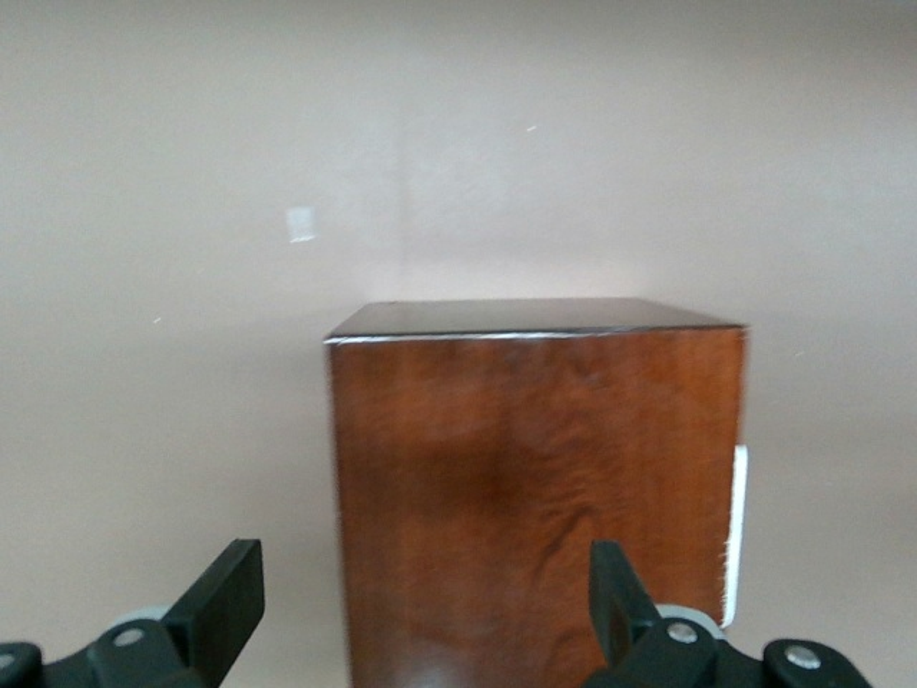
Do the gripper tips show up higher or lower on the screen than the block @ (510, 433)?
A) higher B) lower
B)
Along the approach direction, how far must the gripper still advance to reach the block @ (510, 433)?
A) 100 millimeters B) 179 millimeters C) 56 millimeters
B)
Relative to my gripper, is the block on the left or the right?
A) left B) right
B)
